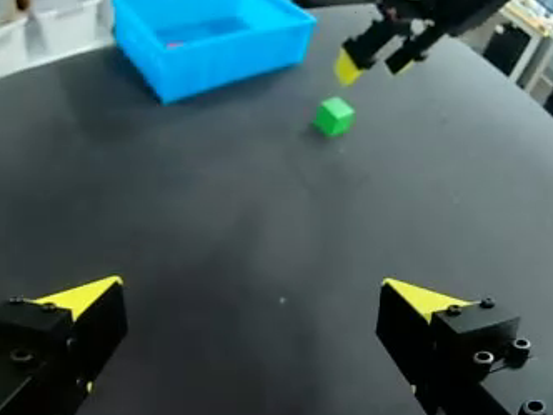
From this vantage point, how far off is the spot at <410, 155>? (Unit: inches) Format: JSON Answer: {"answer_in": 16.1}
From this vantage point, how far off is the spot at <453, 4>? (Unit: inches) Format: JSON Answer: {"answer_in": 8.2}
From this vantage point, how far off is the spot at <382, 220>? (Unit: inches) Format: JSON Answer: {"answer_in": 13.3}
